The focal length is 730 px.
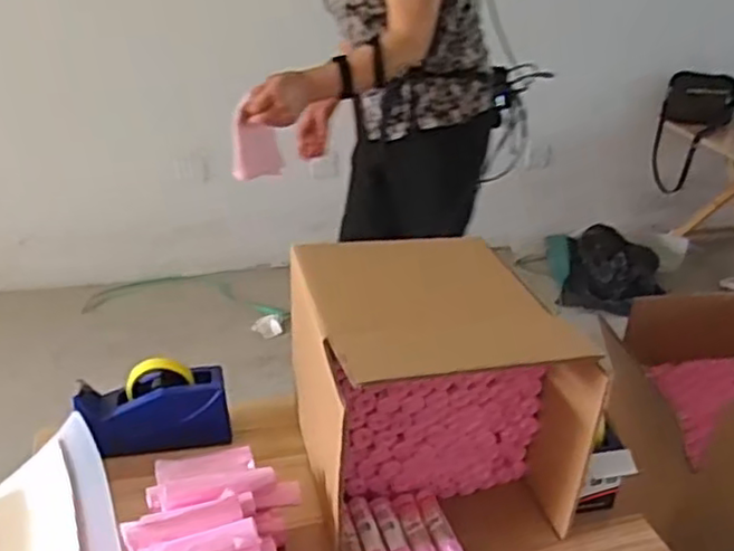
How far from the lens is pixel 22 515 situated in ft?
3.064

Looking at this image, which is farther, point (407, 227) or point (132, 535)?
point (407, 227)

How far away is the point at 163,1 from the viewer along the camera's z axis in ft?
7.728

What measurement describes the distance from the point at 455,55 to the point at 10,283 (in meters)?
1.813

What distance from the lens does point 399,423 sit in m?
0.885

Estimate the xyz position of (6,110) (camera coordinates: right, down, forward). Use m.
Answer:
(-1.081, -0.472, 2.490)

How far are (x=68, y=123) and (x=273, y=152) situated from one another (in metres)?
1.332

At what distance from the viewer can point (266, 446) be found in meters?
1.068

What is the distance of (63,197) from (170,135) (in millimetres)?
434

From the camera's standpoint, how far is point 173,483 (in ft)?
2.617

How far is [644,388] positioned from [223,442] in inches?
26.89

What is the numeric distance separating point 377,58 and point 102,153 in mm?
1418

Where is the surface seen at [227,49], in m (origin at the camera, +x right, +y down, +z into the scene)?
(-0.392, -0.635, 2.358)

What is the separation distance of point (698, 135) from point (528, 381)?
208.2cm

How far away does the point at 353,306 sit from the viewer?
931mm

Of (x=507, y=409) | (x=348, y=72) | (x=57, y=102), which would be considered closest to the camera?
(x=507, y=409)

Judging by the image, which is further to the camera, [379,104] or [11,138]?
[11,138]

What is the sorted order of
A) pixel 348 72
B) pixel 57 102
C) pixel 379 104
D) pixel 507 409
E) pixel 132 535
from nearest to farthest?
pixel 132 535, pixel 507 409, pixel 348 72, pixel 379 104, pixel 57 102

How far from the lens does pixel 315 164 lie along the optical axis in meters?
2.553

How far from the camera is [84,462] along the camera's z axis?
36.39 inches

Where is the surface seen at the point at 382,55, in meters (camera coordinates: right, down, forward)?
(0.038, -0.378, 1.399)

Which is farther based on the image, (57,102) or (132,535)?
(57,102)

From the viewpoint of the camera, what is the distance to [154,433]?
97.2 cm
